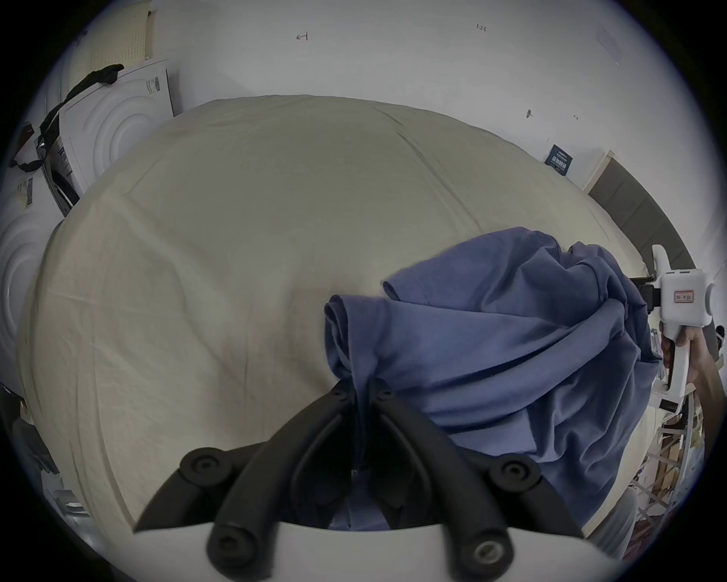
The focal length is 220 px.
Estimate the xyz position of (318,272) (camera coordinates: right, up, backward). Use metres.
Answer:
(-0.029, 0.012, -0.132)

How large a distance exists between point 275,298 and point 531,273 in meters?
0.207

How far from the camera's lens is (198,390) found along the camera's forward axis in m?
0.083

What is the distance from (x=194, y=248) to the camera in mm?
127

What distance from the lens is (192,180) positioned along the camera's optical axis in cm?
17.2

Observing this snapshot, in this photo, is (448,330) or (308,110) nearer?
(448,330)

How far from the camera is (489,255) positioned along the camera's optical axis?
0.530ft

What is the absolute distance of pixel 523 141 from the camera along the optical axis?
0.644 metres

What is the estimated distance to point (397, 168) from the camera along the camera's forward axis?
0.730 feet

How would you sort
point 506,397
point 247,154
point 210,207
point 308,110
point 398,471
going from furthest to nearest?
point 308,110, point 247,154, point 210,207, point 506,397, point 398,471

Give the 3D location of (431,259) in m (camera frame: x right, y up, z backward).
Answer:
(0.049, 0.024, -0.152)

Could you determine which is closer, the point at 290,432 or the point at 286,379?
the point at 290,432

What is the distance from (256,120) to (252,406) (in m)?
0.465

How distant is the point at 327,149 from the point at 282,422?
0.282m

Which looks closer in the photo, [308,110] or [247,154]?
[247,154]

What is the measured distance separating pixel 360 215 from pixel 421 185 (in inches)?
3.69

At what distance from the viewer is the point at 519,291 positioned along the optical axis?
5.99 inches

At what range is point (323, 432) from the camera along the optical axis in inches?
2.60

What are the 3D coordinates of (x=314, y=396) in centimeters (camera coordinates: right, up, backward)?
(-2.5, -5.1, -9.6)

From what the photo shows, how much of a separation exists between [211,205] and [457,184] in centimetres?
27.0

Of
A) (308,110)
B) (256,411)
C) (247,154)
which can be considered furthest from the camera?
(308,110)

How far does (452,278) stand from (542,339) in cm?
9.4

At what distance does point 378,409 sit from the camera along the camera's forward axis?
0.081 metres
